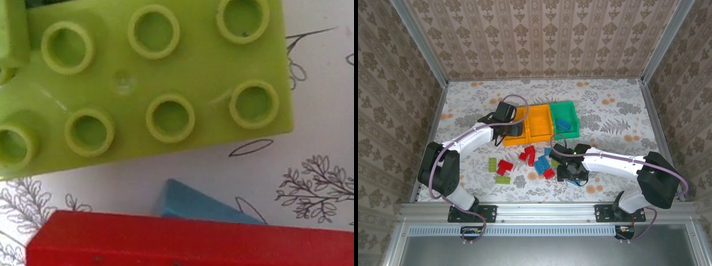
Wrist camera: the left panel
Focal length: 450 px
Q: Guess how far the spot at pixel (144, 203) is from the lens. Give it in millimeters.
A: 116 millimeters.
Q: How far is the spot at pixel (352, 39) to the spot at pixel (348, 29)? Give it in millimeters.
A: 2 millimeters.
Q: Please estimate how far the spot at pixel (302, 52) lies from the spot at pixel (121, 7). Give it in millimeters.
A: 44 millimeters.
